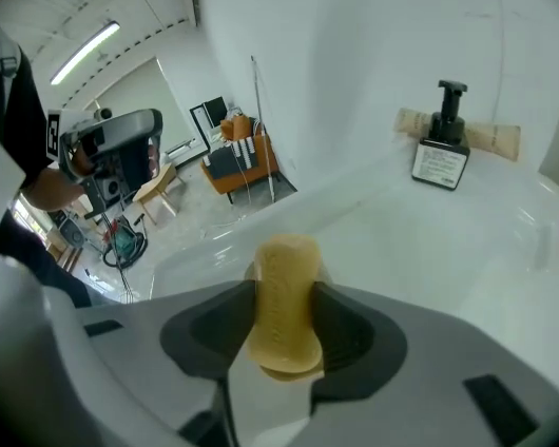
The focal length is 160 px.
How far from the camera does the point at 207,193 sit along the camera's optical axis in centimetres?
193.8

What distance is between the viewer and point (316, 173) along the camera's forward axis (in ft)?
2.703

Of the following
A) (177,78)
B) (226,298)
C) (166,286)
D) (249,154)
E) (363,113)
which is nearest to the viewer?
(226,298)

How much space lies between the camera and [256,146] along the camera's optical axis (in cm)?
130.8

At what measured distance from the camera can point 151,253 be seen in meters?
1.516

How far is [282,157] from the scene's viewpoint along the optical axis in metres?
1.277

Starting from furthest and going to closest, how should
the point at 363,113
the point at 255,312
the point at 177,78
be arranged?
the point at 177,78 > the point at 363,113 > the point at 255,312

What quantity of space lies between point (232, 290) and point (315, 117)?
0.663m

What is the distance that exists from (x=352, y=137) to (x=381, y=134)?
0.382ft

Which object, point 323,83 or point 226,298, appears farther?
point 323,83

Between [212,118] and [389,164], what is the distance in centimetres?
311.8

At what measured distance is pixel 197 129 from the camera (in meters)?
2.620

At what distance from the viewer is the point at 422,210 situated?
0.152 metres

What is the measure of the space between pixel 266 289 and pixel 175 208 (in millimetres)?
2325

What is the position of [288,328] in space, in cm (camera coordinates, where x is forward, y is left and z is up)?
(9.5, -0.5, -6.9)

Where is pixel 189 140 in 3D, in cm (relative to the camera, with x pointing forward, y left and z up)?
(281.4, 190.6, 167.7)

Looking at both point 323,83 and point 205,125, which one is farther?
point 205,125

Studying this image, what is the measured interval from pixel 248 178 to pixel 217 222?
52.2 cm

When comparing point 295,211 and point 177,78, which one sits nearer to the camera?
point 295,211

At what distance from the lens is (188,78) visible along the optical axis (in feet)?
6.733

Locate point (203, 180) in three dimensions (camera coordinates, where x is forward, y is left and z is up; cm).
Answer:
(221.2, 115.3, 62.1)

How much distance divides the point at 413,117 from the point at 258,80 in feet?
3.473

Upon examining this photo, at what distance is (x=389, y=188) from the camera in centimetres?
18.3
